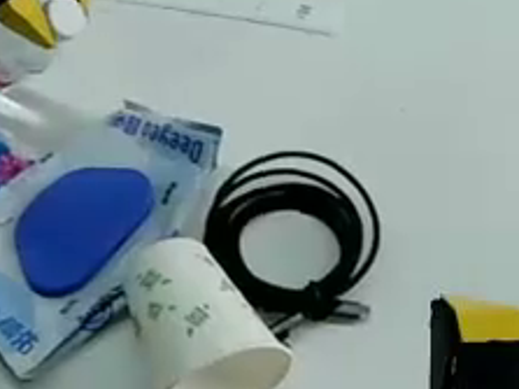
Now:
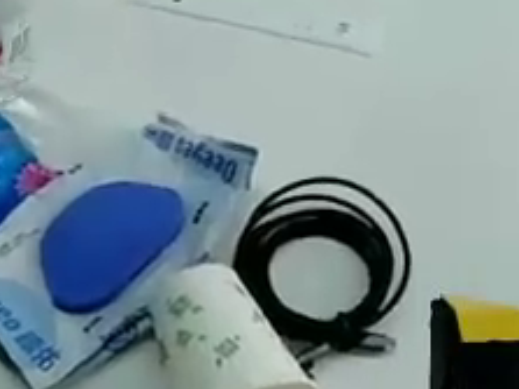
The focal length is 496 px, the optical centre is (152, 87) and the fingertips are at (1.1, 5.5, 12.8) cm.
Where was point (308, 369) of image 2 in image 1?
[283, 338]
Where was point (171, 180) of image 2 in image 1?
[138, 163]
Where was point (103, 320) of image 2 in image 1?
[79, 301]
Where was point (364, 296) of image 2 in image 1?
[334, 265]
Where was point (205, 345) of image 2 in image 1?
[176, 315]
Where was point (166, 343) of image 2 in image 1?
[139, 317]
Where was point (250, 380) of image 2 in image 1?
[220, 347]
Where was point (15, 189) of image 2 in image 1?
out of view
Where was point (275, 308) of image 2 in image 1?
[247, 280]
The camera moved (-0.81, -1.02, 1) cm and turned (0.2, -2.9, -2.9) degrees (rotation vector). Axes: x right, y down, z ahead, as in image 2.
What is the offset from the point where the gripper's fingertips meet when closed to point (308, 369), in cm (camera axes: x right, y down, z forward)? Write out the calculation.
In image 1: (283, 338)
Lens distortion: too large to triangulate
Estimated depth ≈ 23.3 cm
Right of the camera ≈ 8.6 cm
Down from the camera ≈ 15.6 cm
Offset = (right, down, depth) - fingertips = (8.6, 15.6, 23.3) - (1.1, 5.5, 12.8) = (7.5, 10.1, 10.5) cm
Between the fingers? no
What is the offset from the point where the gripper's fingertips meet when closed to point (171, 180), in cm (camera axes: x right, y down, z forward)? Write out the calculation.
In image 1: (138, 163)
Lens distortion: too large to triangulate
Estimated depth ≈ 35.8 cm
Right of the camera = (x - centre x) × depth / focal length = (171 - 152) × 35.8 / 496 = 1.4 cm
Down from the camera = (y - centre y) × depth / focal length = (180 - 87) × 35.8 / 496 = 6.7 cm
Offset = (right, down, depth) - fingertips = (1.4, 6.7, 35.8) - (1.1, 5.5, 12.8) = (0.3, 1.2, 23.0) cm
Between the fingers? no
